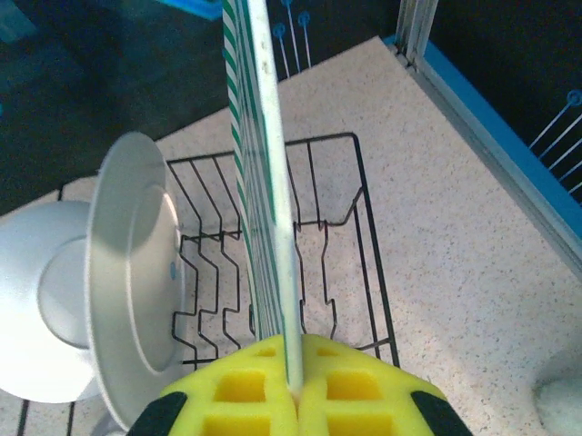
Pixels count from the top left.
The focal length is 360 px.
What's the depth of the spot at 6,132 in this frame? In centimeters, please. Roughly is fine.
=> 43 cm
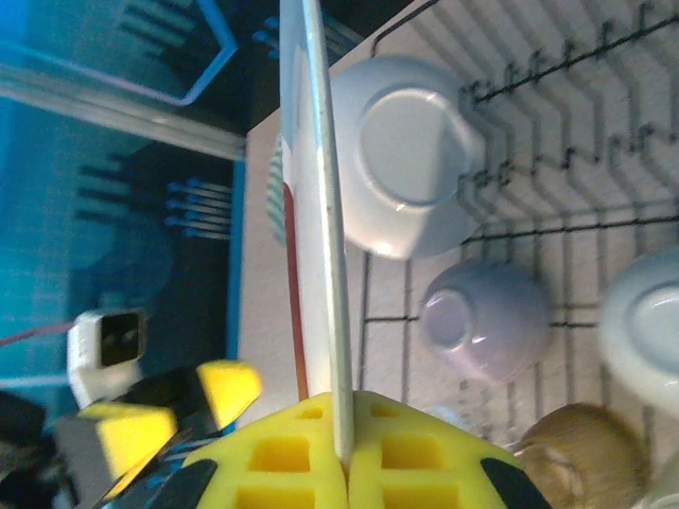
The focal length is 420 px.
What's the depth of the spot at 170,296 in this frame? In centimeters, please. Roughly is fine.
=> 84 cm
